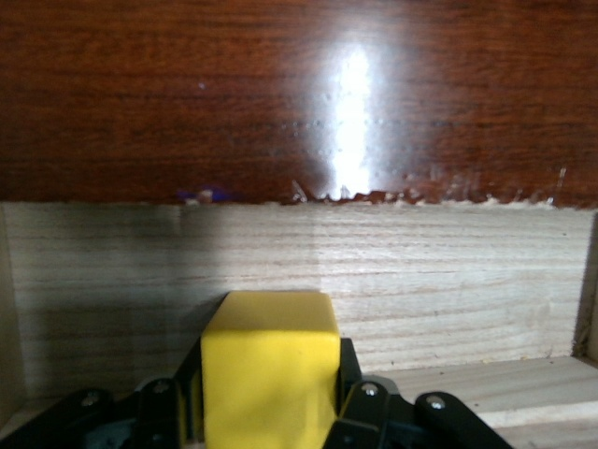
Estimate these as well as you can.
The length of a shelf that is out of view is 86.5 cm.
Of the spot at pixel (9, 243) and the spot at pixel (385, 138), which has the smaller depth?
the spot at pixel (385, 138)
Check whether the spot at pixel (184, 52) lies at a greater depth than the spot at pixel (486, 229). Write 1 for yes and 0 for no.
0
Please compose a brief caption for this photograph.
Gripper holding a yellow block at a wooden compartment
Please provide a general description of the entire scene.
A black gripper holds a yellow block in front of a pale, unfinished wooden compartment that resembles the inside of a drawer. Above it is a glossy reddish-brown wooden surface with a chipped lower edge and a bright reflection of light.
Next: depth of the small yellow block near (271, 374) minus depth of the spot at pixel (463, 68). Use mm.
40 mm
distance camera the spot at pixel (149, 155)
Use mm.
78 mm
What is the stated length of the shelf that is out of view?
The stated length of the shelf is 86.5 cm.
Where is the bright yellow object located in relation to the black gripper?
The yellow object is between the two black fingers of the gripper.
